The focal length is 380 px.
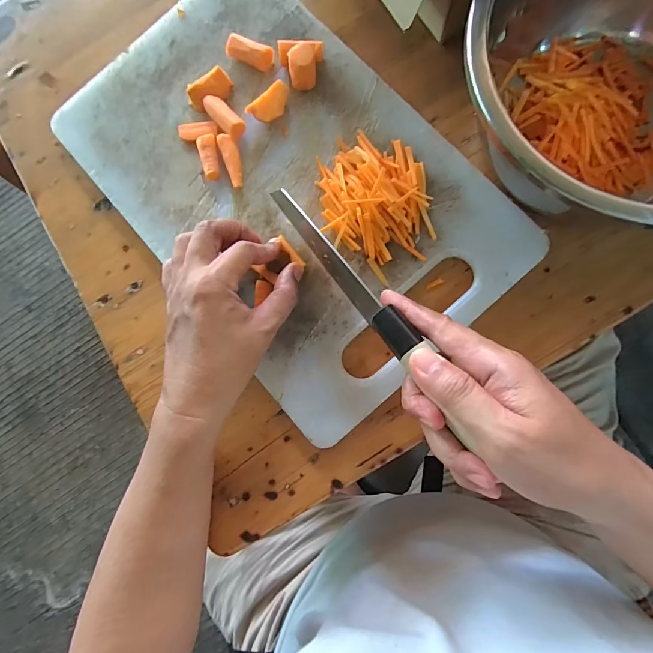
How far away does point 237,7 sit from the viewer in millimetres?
361

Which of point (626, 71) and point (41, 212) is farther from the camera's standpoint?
point (41, 212)

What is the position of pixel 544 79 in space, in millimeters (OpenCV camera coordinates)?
(182, -206, 318)

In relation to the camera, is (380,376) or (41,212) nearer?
(380,376)

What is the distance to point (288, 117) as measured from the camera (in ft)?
1.112

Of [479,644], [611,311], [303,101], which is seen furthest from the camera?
[303,101]

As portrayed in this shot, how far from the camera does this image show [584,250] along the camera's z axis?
30.7 centimetres

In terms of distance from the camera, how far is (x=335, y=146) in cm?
33.1

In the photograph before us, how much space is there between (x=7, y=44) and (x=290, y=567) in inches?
25.76

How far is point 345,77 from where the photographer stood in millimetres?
338

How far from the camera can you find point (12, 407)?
1.019 m

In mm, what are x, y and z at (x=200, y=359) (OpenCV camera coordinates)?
(-83, 22, 251)

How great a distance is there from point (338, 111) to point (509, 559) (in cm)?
39.5

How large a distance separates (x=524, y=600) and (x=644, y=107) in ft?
1.289

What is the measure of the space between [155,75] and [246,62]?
0.091 m

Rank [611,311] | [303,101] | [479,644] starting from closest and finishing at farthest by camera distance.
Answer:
1. [479,644]
2. [611,311]
3. [303,101]

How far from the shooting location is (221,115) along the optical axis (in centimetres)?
32.9

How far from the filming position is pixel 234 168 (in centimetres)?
32.8

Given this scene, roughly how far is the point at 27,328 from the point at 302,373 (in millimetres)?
1084

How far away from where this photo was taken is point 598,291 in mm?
306

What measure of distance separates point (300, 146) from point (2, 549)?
4.170 feet

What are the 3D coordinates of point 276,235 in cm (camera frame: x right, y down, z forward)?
(-4.3, -7.8, 32.8)

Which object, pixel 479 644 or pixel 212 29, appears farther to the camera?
pixel 212 29
